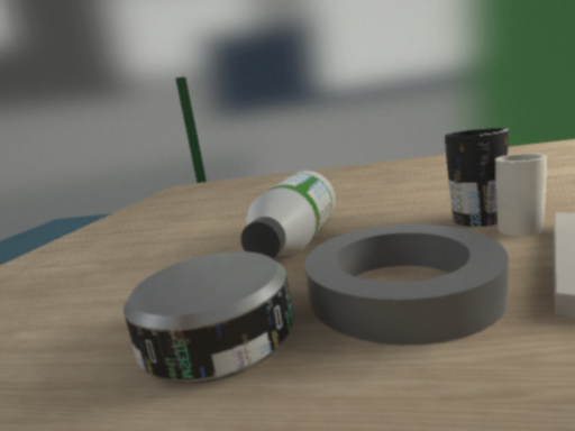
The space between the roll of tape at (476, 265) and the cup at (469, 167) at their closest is 6.9 cm.
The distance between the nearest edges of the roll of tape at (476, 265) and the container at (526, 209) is 6.2 cm.
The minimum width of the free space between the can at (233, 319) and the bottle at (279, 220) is 3.3 cm.
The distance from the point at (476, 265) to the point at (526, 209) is 11.7 cm.
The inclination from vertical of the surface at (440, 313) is 0°.
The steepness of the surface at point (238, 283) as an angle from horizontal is 0°.
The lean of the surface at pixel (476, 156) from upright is 2°.
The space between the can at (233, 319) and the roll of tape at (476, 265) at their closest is 1.3 cm.
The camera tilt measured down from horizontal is 15°.
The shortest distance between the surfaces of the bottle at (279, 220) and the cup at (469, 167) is 10.2 cm.
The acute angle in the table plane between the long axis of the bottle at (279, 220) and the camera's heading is 21°.
